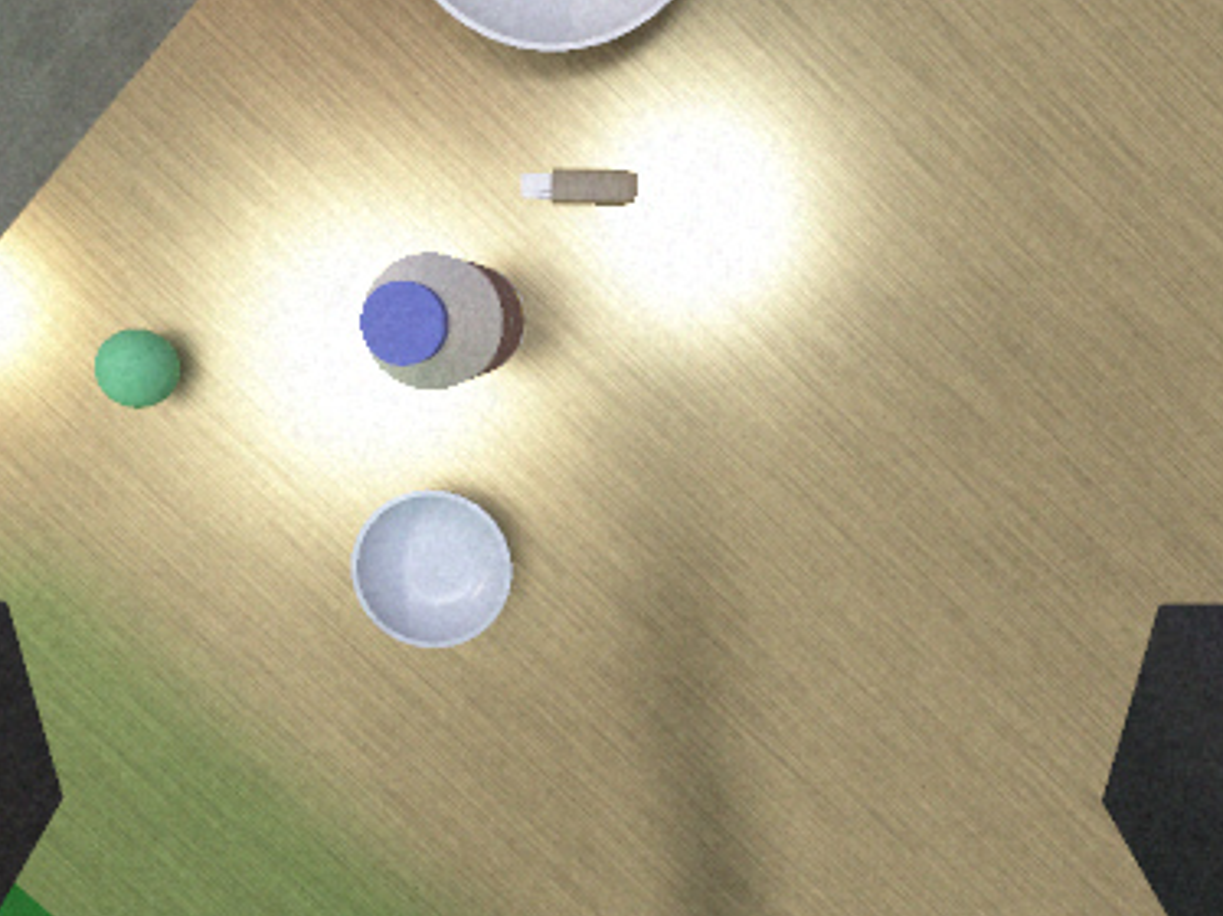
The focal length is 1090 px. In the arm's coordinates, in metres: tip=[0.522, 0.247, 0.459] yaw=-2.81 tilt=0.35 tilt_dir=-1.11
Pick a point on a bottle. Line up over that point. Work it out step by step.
Bottle: pixel (423, 322)
Going straight down, the gripper lands at: (625, 384)
Error right in the picture ~ -0.070 m
Error up in the picture ~ 0.033 m
Picture right, in the arm's axes = (cos(yaw), sin(yaw)) = (cos(-2.81), sin(-2.81)) = (-0.946, -0.326)
Picture up, in the arm's axes = (-sin(yaw), cos(yaw)) = (0.326, -0.946)
Move = error right * picture right + error up * picture up = -0.070 * (-0.946, -0.326) + 0.033 * (0.326, -0.946) = (0.077, -0.008) m
Target = tip + move = (0.522, 0.247) + (0.077, -0.008) = (0.599, 0.239) m
Distance to move = sqrt(0.077**2 + (-0.008)**2) = 0.077 m
Already lined up (within 0.02 m)? 0.077 >= 0.02, so no
